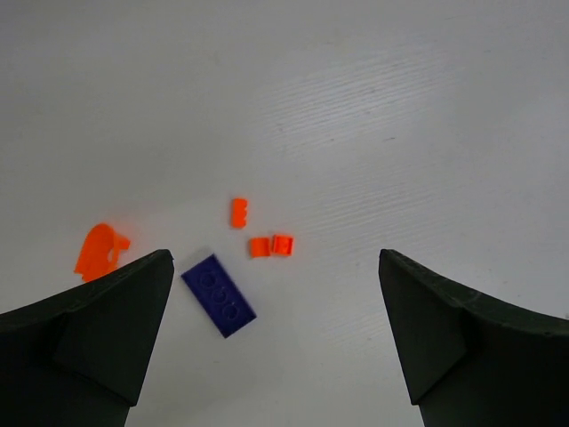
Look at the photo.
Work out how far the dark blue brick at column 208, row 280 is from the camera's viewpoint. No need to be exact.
29 cm
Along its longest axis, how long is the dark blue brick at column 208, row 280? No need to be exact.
6 cm
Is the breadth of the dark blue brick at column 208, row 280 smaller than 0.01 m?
nope
